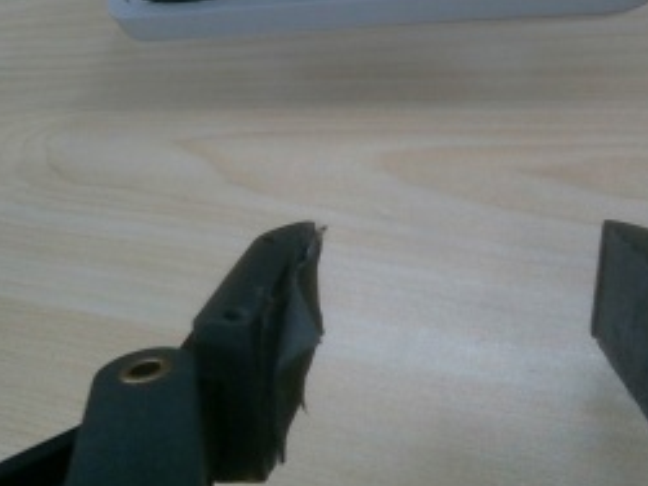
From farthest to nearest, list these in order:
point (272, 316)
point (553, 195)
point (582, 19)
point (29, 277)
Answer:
point (29, 277) > point (582, 19) > point (553, 195) > point (272, 316)

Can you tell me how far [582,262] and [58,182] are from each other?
19.8 centimetres

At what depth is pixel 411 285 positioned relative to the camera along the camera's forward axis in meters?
0.152

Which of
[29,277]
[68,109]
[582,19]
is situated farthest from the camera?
[68,109]

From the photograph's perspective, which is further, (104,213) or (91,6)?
(91,6)

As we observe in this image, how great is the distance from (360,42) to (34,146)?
14.6 cm

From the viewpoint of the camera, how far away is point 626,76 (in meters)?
0.155

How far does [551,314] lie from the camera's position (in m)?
0.133

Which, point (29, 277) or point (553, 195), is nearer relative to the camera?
point (553, 195)

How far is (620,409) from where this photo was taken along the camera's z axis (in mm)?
117

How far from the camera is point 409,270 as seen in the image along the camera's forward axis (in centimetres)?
15.5

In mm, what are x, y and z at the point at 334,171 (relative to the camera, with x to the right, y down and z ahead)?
(4, -23, 182)

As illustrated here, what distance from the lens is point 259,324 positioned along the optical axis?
7.3 cm

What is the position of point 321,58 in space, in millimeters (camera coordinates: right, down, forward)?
(0, -70, 211)

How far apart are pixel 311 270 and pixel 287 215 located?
8.9 centimetres

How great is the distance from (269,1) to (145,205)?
92mm

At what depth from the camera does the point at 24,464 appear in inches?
2.66

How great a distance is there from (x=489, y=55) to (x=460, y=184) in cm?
5.2

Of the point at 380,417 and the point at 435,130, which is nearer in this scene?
the point at 380,417

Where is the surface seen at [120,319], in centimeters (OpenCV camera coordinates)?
(-6.3, 2.4, 18.9)

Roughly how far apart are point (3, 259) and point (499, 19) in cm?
20.0

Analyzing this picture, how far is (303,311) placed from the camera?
8.8 cm

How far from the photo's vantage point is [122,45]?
0.880 feet
